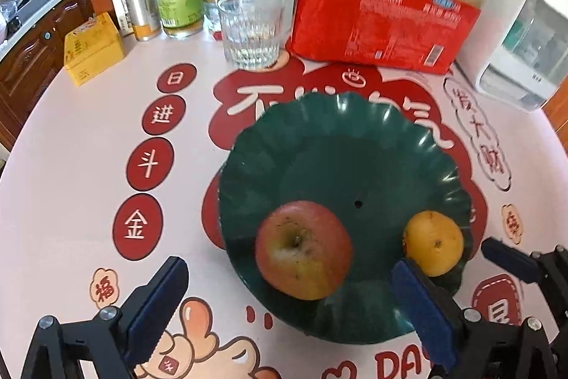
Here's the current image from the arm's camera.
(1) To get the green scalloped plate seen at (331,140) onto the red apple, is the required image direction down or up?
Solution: down
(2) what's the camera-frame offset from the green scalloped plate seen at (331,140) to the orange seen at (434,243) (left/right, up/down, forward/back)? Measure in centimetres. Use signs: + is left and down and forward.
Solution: (-6.6, 8.9, -8.6)
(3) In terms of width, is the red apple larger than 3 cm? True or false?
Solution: True.
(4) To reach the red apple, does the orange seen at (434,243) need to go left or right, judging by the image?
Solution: left
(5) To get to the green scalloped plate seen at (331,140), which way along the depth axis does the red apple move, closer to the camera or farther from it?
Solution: farther
